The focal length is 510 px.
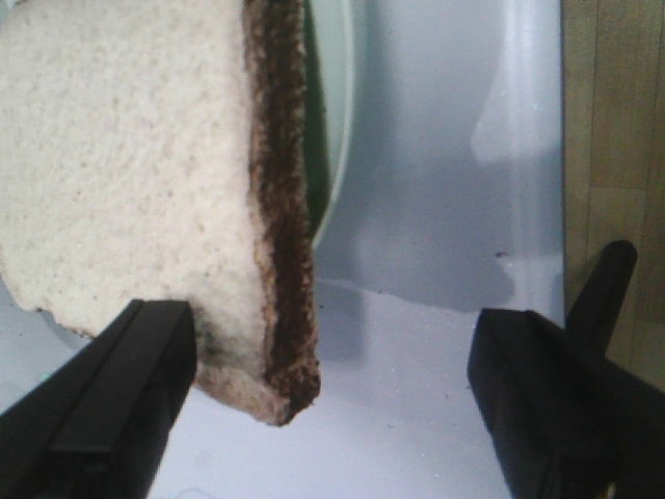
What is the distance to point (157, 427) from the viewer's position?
0.281 feet

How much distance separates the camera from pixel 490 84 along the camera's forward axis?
0.100m

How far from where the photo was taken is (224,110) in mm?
99

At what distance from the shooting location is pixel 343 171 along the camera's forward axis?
127mm

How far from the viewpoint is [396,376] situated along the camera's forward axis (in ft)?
0.491

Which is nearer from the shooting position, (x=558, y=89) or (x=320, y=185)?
(x=558, y=89)

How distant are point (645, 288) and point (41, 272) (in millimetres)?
904

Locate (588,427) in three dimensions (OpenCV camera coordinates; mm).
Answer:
(37, 29, 74)

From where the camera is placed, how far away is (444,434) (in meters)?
0.150

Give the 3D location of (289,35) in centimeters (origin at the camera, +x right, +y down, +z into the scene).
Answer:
(-0.8, -3.6, 9.6)

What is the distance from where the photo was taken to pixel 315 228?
13.9 cm

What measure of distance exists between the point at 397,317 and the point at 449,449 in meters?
0.046

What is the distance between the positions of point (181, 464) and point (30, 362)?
0.443ft

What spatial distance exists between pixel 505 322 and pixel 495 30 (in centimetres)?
5.5

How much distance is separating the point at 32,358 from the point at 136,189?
26.2 cm

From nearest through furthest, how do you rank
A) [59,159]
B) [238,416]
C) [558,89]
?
[558,89] < [59,159] < [238,416]

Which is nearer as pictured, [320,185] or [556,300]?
[556,300]

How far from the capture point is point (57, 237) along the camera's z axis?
15.1cm

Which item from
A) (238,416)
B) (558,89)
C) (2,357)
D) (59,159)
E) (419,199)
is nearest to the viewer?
(558,89)

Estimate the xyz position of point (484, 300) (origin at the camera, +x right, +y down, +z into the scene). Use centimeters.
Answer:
(3.6, 1.8, 12.1)

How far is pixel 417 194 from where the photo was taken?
0.119 m

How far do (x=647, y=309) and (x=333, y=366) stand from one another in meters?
0.857

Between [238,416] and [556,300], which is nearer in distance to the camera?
[556,300]
